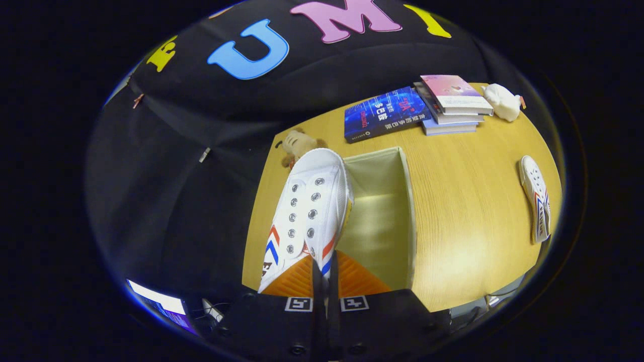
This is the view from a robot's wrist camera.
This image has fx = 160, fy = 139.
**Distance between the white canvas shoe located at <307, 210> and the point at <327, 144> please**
Between the white canvas shoe located at <307, 210> and the point at <327, 144>, the distance is 45.9 centimeters.

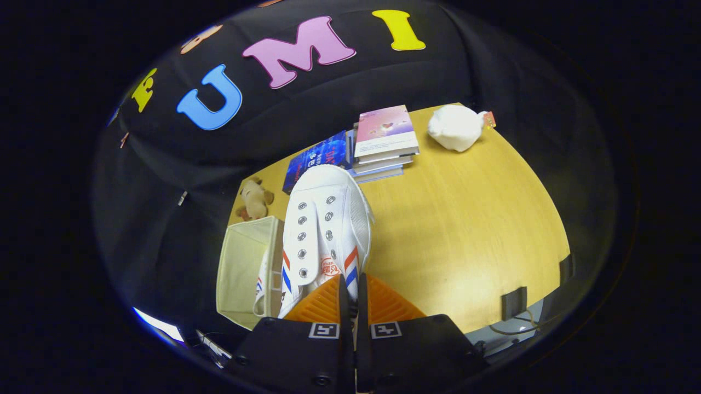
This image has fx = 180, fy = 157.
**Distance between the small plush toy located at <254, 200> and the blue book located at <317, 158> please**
Between the small plush toy located at <254, 200> and the blue book located at <317, 158>, the distance is 30.9 centimeters.

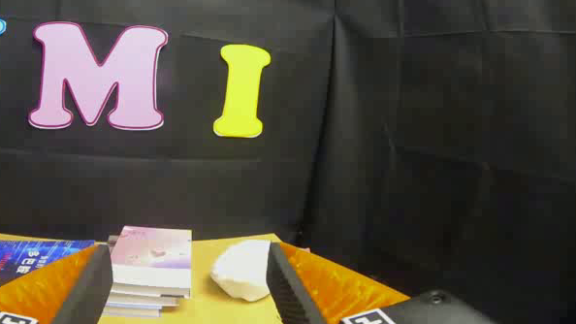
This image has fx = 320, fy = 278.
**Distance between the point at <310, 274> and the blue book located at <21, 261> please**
Between the point at <310, 274> and the blue book located at <21, 261>, the distance is 62.1 centimeters.

